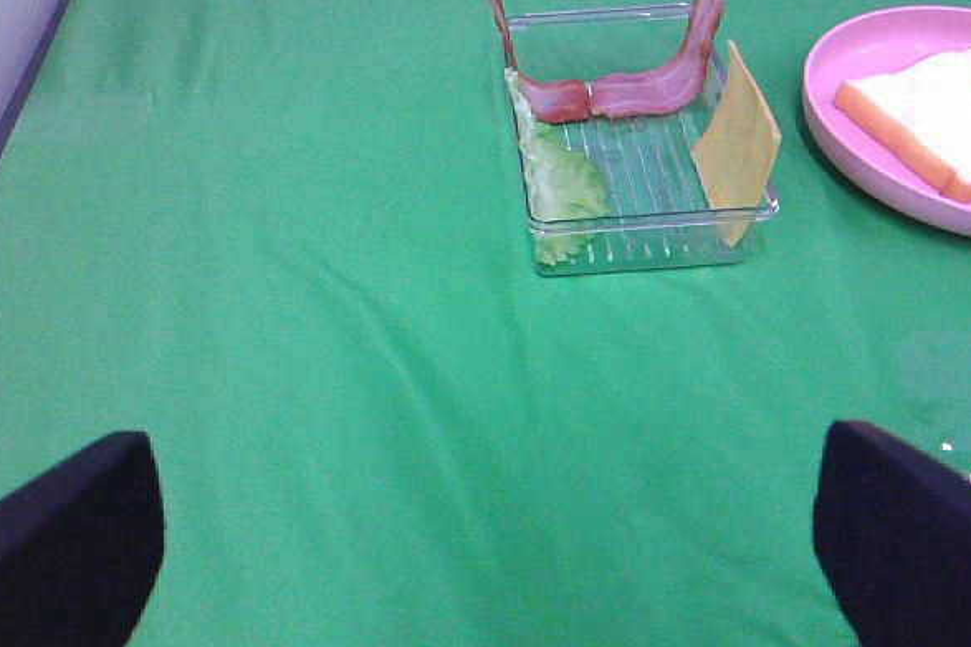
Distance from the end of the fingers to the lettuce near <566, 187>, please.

15.2 in

